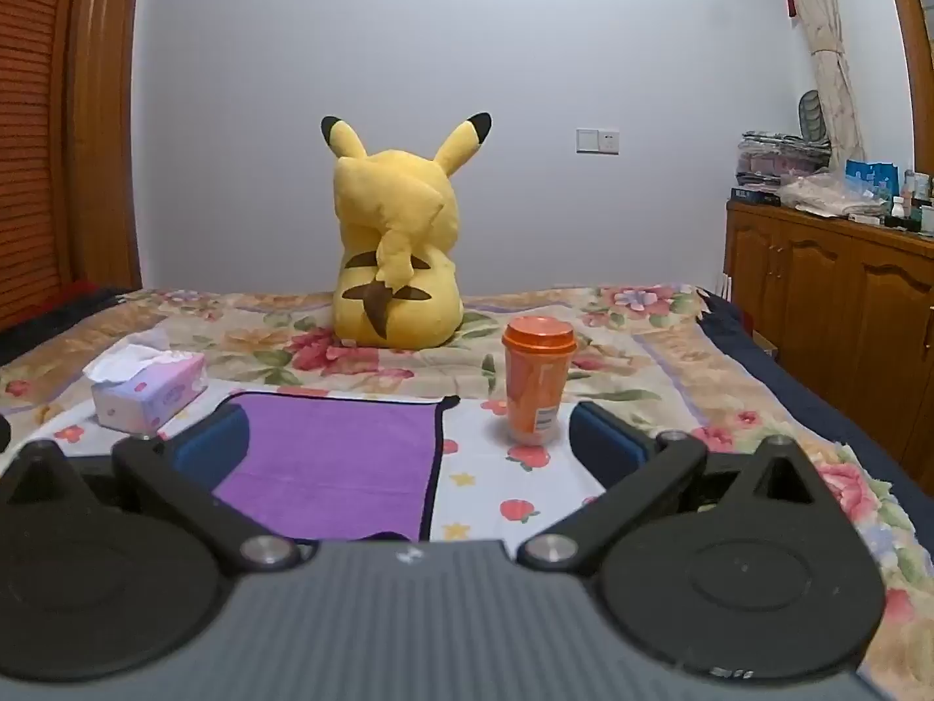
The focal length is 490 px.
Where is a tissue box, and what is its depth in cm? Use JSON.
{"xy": [138, 405], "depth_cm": 49.9}
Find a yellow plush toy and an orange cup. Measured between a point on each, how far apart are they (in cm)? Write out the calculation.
Yellow plush toy: pixel (396, 296), depth ≈ 83.4 cm
Orange cup: pixel (538, 343), depth ≈ 49.0 cm
Difference across the image ≈ 16.6 cm
Depth difference = 83.4 - 49.0 = 34.4 cm
Straight-line distance = sqrt(difference across the image^2 + depth difference^2) = sqrt(16.6^2 + 34.4^2) = 38.2 cm
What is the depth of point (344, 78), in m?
1.74
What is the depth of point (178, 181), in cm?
190.9
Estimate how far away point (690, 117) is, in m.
1.62
